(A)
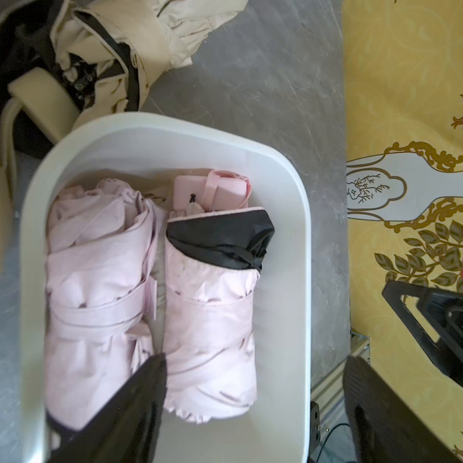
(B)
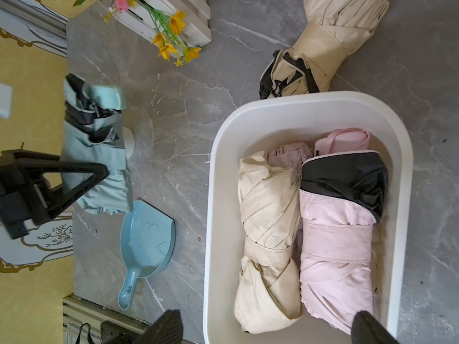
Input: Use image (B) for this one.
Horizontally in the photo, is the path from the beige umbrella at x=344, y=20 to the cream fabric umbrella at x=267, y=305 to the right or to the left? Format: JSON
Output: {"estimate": "left"}
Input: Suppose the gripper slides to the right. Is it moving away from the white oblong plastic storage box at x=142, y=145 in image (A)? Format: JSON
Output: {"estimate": true}
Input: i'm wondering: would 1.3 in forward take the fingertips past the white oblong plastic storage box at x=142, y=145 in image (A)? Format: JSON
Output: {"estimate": false}
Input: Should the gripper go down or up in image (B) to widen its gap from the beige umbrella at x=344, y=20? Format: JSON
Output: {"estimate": "down"}
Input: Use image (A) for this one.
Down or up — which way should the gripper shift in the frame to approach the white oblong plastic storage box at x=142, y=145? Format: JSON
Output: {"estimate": "up"}
